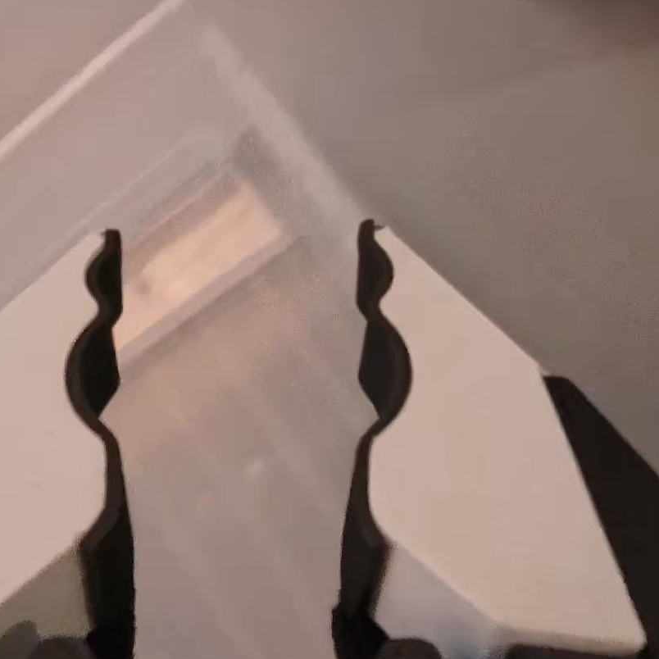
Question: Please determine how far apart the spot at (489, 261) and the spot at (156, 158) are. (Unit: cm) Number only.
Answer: 14.8

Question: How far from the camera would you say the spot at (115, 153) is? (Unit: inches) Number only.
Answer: 9.7

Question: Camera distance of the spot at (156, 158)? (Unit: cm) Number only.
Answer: 26.5

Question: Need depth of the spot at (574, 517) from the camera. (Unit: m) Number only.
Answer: 0.077

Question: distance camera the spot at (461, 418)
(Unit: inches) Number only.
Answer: 3.5

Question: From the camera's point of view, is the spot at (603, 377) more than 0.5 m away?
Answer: No.

